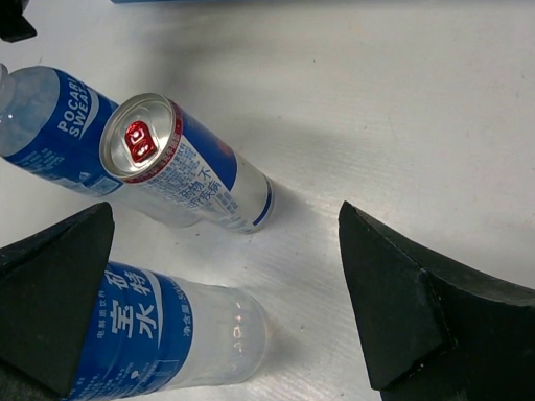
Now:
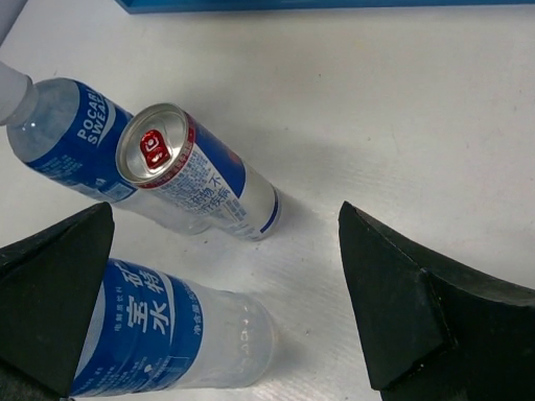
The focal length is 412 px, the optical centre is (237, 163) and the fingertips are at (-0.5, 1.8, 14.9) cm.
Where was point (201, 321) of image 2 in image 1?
[191, 321]
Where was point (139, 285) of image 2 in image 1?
[124, 287]
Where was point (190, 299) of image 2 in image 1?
[179, 299]
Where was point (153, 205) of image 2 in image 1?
[140, 199]
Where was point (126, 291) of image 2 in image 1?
[110, 295]
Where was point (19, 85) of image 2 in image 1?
out of view
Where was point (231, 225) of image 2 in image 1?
[223, 218]
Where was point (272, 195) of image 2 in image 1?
[265, 187]
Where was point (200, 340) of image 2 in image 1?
[190, 342]
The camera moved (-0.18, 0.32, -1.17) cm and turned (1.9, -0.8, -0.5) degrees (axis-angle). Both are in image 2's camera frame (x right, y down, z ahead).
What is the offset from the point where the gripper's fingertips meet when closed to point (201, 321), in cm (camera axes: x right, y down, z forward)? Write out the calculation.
In image 1: (191, 321)
Lens distortion: small
With the camera's turn undone = (191, 321) rotated by (-1.9, 0.8, 0.5) degrees = (195, 336)
Parallax in y = 336 - 321 = 15 px
Pixels from centre = 336 - 163 = 173 px
Depth = (focal length · move down - pixels from centre · move ahead) / parallax = (412 · 0.32 - 173 · (-1.17)) / 15 = (131.84 - (-202.41)) / 15 = 334.25 / 15 = 22.3 cm
Right of the camera = (x - centre x) · depth / focal length = (201 - 237) · 22.3 / 412 = -1.9 cm
Down from the camera = (y - centre y) · depth / focal length = (321 - 163) · 22.3 / 412 = 8.6 cm
Offset = (right, down, depth) - fingertips = (-1.9, 8.6, 22.3) - (-0.5, 1.8, 14.9) = (-1.4, 6.8, 7.4) cm
Is that point where the fingertips would close? no
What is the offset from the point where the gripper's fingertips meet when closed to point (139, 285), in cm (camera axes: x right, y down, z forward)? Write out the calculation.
In image 1: (124, 287)
Lens distortion: small
With the camera's turn undone = (124, 287) rotated by (-1.9, 0.8, 0.5) degrees = (128, 301)
Parallax in y = 301 - 285 = 16 px
Pixels from centre = 301 - 163 = 138 px
Depth = (focal length · move down - pixels from centre · move ahead) / parallax = (412 · 0.32 - 138 · (-1.17)) / 16 = (131.84 - (-161.46)) / 16 = 293.3 / 16 = 18.3 cm
Right of the camera = (x - centre x) · depth / focal length = (139 - 237) · 18.3 / 412 = -4.4 cm
Down from the camera = (y - centre y) · depth / focal length = (285 - 163) · 18.3 / 412 = 5.4 cm
Offset = (right, down, depth) - fingertips = (-4.4, 5.4, 18.3) - (-0.5, 1.8, 14.9) = (-3.9, 3.6, 3.4) cm
Is that point where the fingertips would close? no
